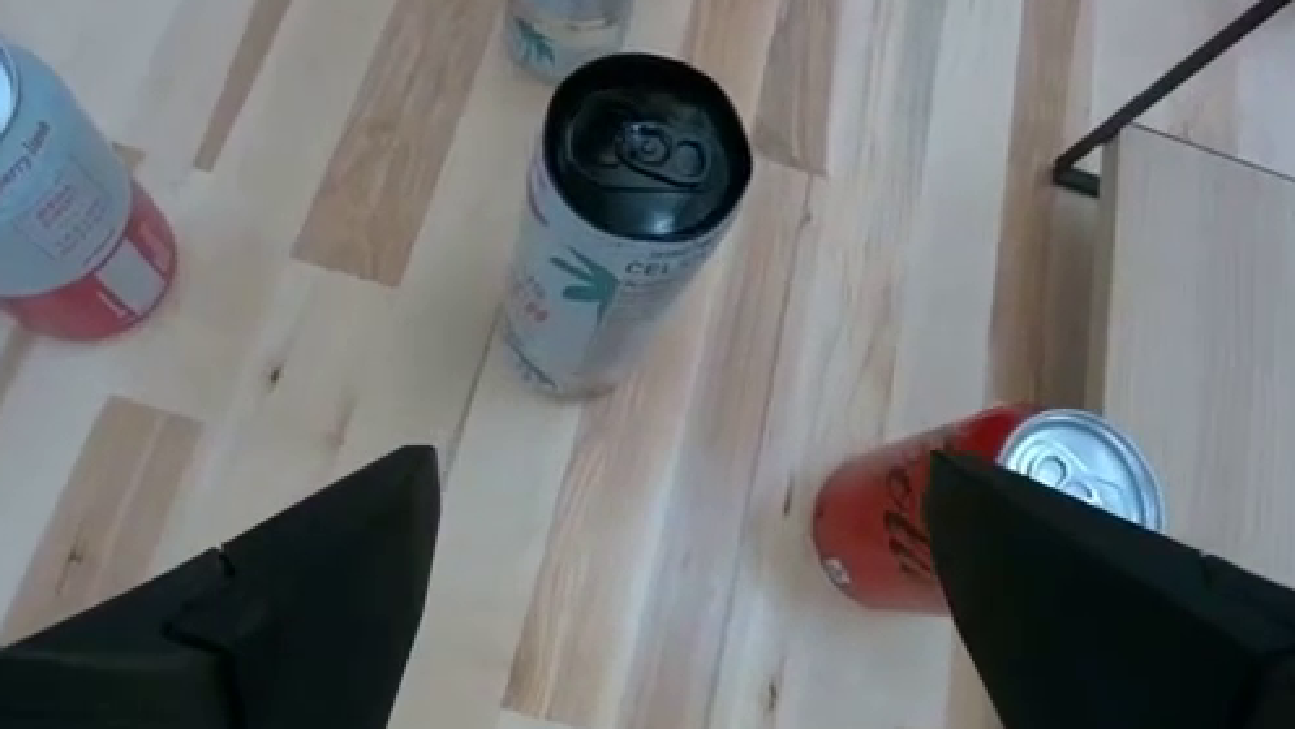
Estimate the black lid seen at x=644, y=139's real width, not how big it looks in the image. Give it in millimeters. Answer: 53
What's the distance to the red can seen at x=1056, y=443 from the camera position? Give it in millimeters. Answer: 243
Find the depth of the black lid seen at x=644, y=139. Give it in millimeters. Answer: 216
